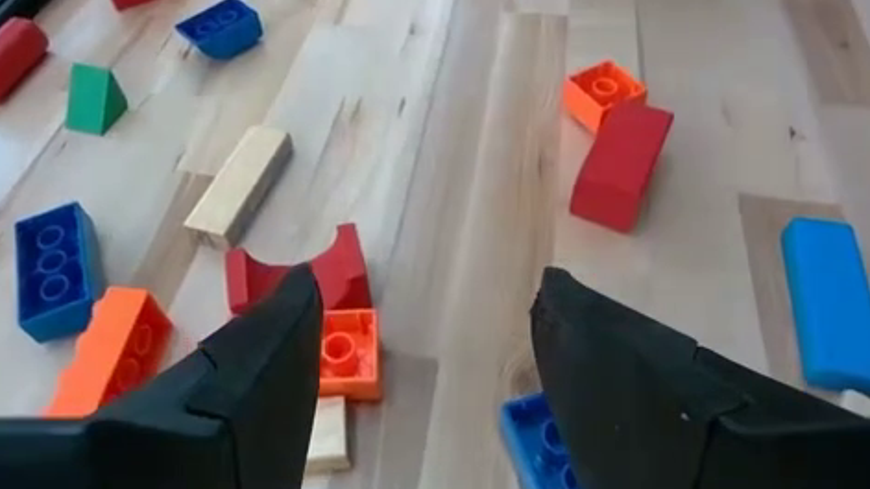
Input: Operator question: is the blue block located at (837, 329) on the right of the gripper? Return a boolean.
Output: True
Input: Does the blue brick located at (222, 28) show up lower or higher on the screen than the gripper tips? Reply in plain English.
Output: In the photo, the blue brick located at (222, 28) appears higher than the gripper tips.
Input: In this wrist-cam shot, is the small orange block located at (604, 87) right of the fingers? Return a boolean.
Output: True
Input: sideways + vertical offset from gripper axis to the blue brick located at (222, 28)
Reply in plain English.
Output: Adjust 11 centimetres left and 3 centimetres up.
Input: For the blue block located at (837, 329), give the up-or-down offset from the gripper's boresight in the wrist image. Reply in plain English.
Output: Looks like 7 centimetres down.
